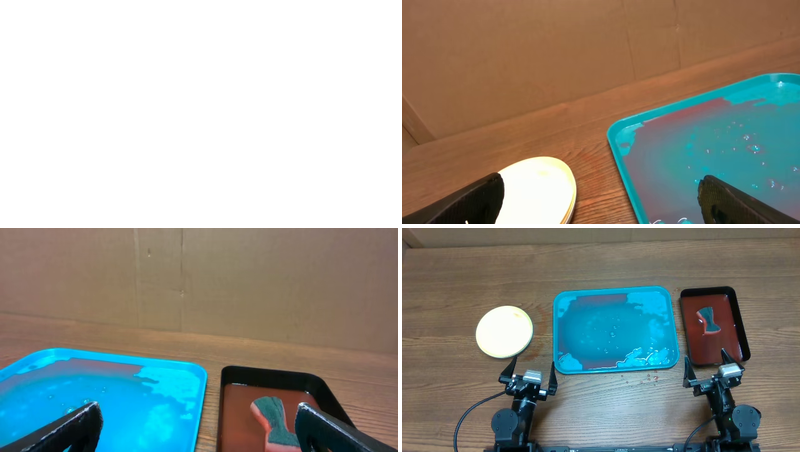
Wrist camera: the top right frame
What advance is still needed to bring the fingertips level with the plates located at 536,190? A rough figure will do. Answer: 17 centimeters
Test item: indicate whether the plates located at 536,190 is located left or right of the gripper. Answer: left
